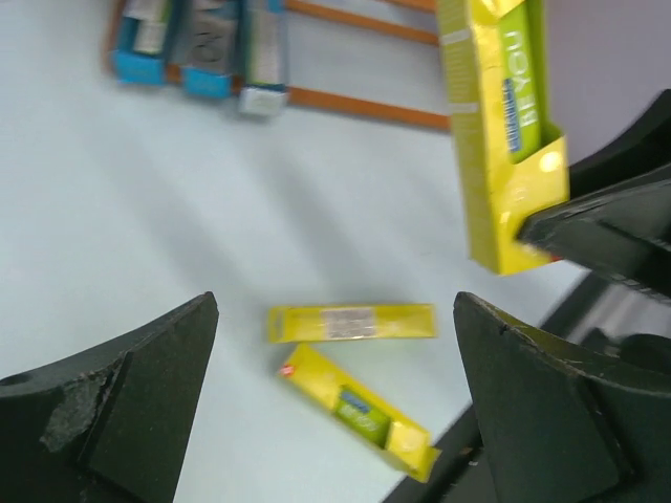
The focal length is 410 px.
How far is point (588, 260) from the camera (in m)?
0.201
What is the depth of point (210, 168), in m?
0.472
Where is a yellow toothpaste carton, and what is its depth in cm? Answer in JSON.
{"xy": [392, 434], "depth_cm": 39.4}
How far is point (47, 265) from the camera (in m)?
0.384
